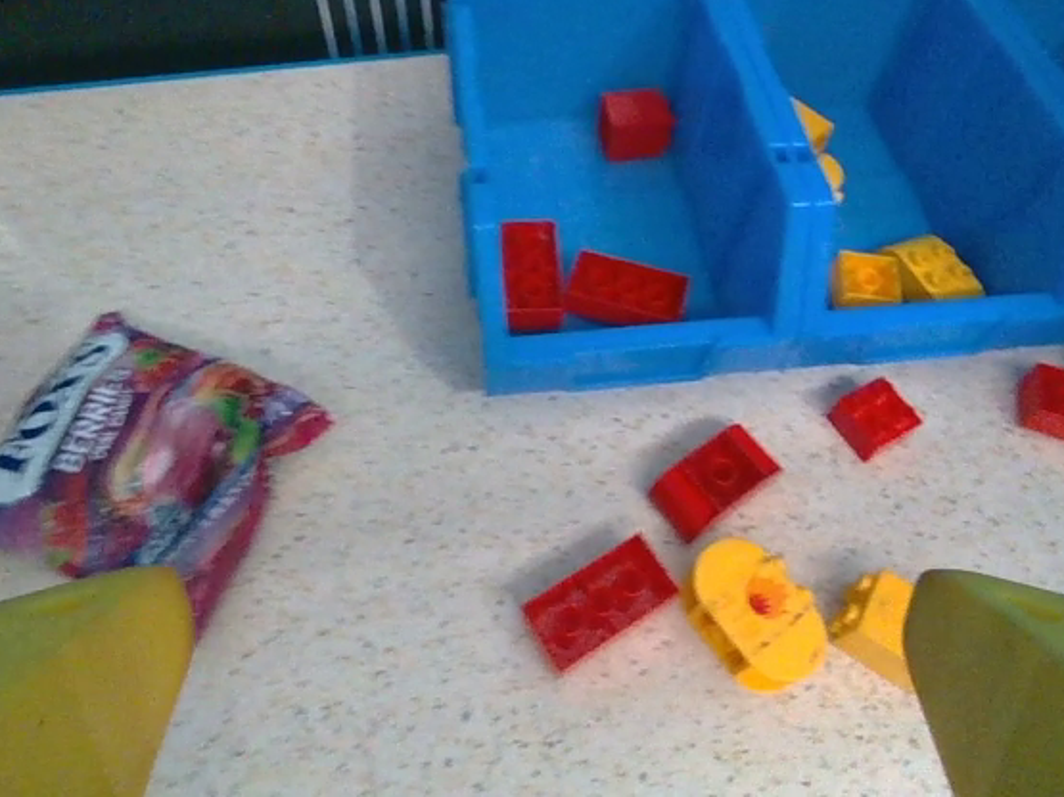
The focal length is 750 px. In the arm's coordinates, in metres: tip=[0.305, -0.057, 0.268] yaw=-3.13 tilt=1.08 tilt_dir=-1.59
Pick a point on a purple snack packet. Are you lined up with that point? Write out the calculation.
Purple snack packet: pixel (102, 453)
Going straight down, the gripper lands at: (511, 774)
Offset right in the image ≈ -0.193 m
Offset up in the image ≈ 0.123 m
Image right, in the arm's axes = (cos(yaw), sin(yaw)) = (cos(-3.13), sin(-3.13)) = (-1.000, -0.012)
Image up, in the arm's axes = (-sin(yaw), cos(yaw)) = (0.012, -1.000)
Move = offset right × image right + offset up × image up = -0.193 × (-1.000, -0.012) + 0.123 × (0.012, -1.000) = (0.194, -0.121) m
New position = tip + move = (0.305, -0.057) + (0.194, -0.121) = (0.499, -0.178) m
Length of the move = √(0.194² + (-0.121)²) = 0.229 m
Lined up (within 0.02 m)? 0.229 ≥ 0.02, so no
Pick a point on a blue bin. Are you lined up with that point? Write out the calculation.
Blue bin: pixel (631, 359)
Going straight down, the gripper lands at: (511, 774)
Offset right in the image ≈ 0.053 m
Offset up in the image ≈ 0.172 m
Image right, in the arm's axes = (cos(yaw), sin(yaw)) = (cos(-3.13), sin(-3.13)) = (-1.000, -0.012)
Image up, in the arm's axes = (-sin(yaw), cos(yaw)) = (0.012, -1.000)
Move = offset right × image right + offset up × image up = 0.053 × (-1.000, -0.012) + 0.172 × (0.012, -1.000) = (-0.051, -0.173) m
New position = tip + move = (0.305, -0.057) + (-0.051, -0.173) = (0.254, -0.230) m
Length of the move = √((-0.051)² + (-0.173)²) = 0.180 m
Lined up (within 0.02 m)? 0.180 ≥ 0.02, so no
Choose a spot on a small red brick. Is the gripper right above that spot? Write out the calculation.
Small red brick: pixel (871, 416)
Going straight down, the gripper lands at: (511, 774)
Offset right in the image ≈ 0.180 m
Offset up in the image ≈ 0.159 m
Image right, in the arm's axes = (cos(yaw), sin(yaw)) = (cos(-3.13), sin(-3.13)) = (-1.000, -0.012)
Image up, in the arm's axes = (-sin(yaw), cos(yaw)) = (0.012, -1.000)
Move = offset right × image right + offset up × image up = 0.180 × (-1.000, -0.012) + 0.159 × (0.012, -1.000) = (-0.178, -0.161) m
New position = tip + move = (0.305, -0.057) + (-0.178, -0.161) = (0.127, -0.218) m
Length of the move = √((-0.178)² + (-0.161)²) = 0.240 m
Lined up (within 0.02 m)? 0.240 ≥ 0.02, so no
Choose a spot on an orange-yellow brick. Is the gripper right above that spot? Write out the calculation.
Orange-yellow brick: pixel (871, 617)
Going straight down, the gripper lands at: (511, 774)
Offset right in the image ≈ 0.150 m
Offset up in the image ≈ 0.056 m
Image right, in the arm's axes = (cos(yaw), sin(yaw)) = (cos(-3.13), sin(-3.13)) = (-1.000, -0.012)
Image up, in the arm's axes = (-sin(yaw), cos(yaw)) = (0.012, -1.000)
Move = offset right × image right + offset up × image up = 0.150 × (-1.000, -0.012) + 0.056 × (0.012, -1.000) = (-0.149, -0.058) m
New position = tip + move = (0.305, -0.057) + (-0.149, -0.058) = (0.156, -0.115) m
Length of the move = √((-0.149)² + (-0.058)²) = 0.160 m
Lined up (within 0.02 m)? 0.160 ≥ 0.02, so no
